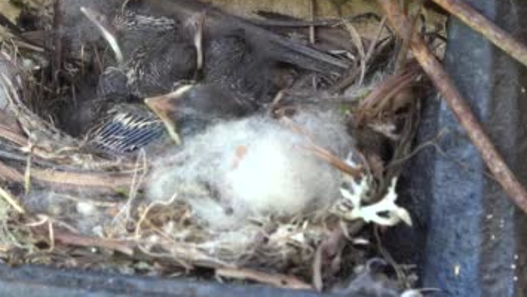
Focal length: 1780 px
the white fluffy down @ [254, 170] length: 5 cm.
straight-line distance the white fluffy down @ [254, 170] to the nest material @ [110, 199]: 4 cm.
